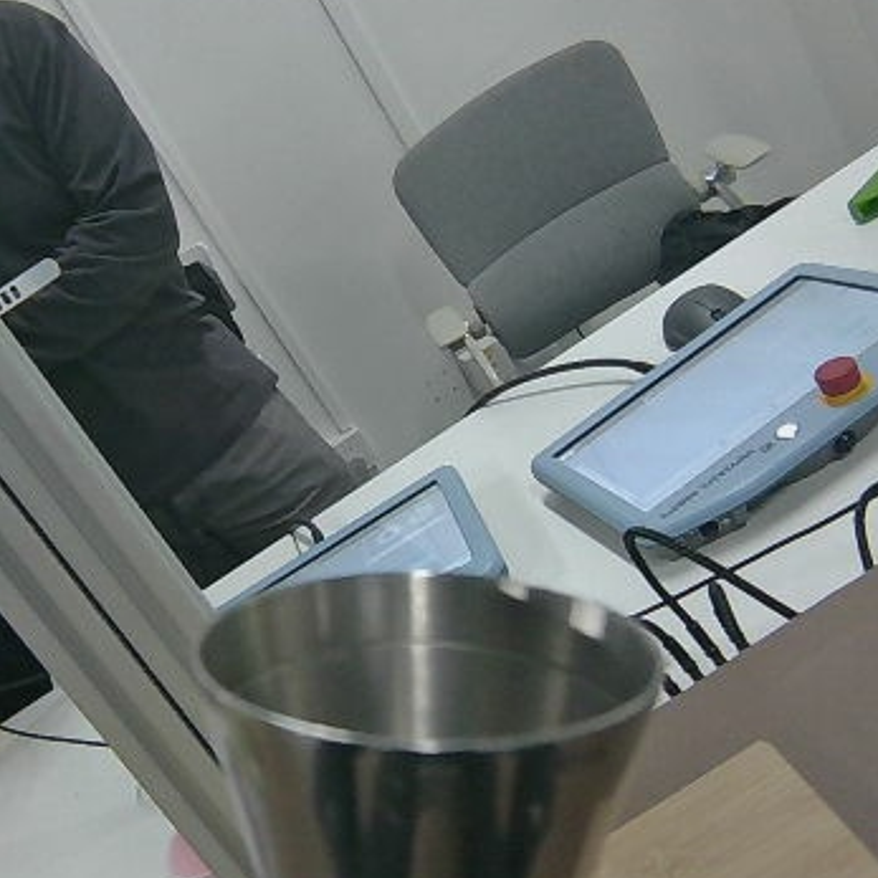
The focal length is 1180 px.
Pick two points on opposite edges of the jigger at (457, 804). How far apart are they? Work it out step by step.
True size ≈ 5.5 cm
Edges: (236, 804), (611, 804)
Size in the image = 611 - 236 = 375 px
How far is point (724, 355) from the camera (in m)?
0.950
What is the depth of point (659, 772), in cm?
50.1
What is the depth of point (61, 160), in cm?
133.6
